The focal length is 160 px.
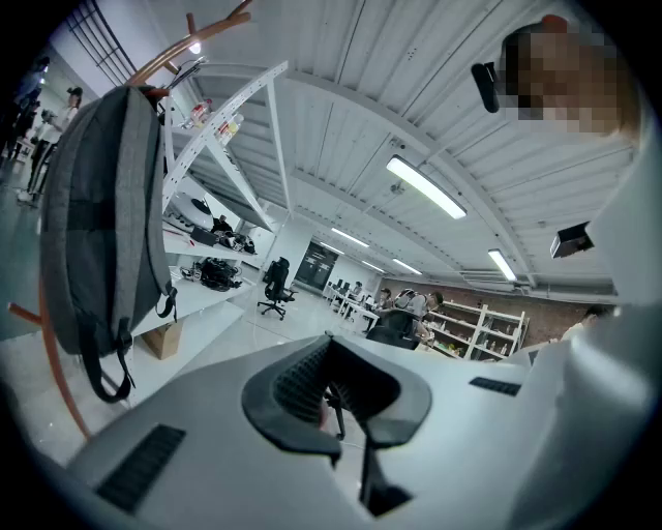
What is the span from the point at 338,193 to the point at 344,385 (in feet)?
11.498

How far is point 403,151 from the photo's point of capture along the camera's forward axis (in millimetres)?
1621

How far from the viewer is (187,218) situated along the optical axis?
0.824 meters

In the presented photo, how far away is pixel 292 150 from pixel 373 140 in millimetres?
1590

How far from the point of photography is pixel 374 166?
2.119m

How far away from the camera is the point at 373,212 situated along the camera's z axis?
3366mm

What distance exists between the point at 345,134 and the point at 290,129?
3.087ft

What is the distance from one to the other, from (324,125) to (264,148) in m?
1.244

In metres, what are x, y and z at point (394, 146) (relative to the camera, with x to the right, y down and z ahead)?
(0.824, -1.472, 1.616)

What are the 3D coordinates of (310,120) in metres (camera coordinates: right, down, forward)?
(-0.255, -1.951, 1.688)

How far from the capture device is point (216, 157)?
1.752ft

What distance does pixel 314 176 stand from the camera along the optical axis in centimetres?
308.8

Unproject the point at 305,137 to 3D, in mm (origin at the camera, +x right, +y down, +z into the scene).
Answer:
(-374, -1974, 2043)

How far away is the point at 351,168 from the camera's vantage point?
94.57 inches

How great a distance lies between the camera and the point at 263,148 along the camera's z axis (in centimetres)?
104.3

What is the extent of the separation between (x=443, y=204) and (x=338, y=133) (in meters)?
1.690

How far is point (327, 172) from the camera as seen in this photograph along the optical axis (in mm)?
2797
